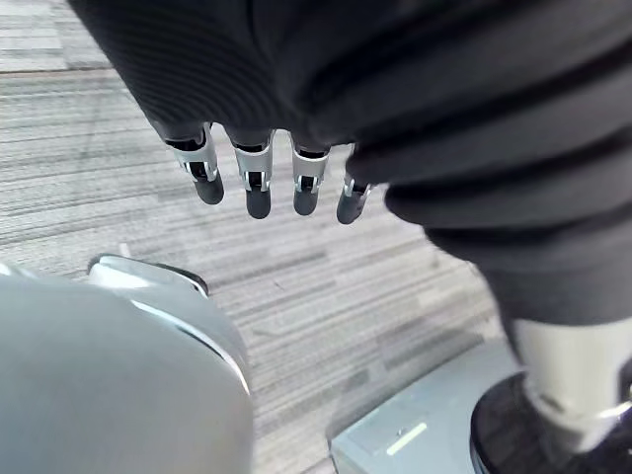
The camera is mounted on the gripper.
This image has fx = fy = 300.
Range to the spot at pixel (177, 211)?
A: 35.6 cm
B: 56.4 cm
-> B
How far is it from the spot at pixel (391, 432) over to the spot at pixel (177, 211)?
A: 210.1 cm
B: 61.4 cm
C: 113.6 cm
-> B
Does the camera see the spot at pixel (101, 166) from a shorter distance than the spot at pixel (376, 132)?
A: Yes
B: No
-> B
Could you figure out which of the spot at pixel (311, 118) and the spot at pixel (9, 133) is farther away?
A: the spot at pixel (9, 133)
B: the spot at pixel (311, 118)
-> A
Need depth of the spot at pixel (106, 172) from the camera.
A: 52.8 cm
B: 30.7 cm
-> A
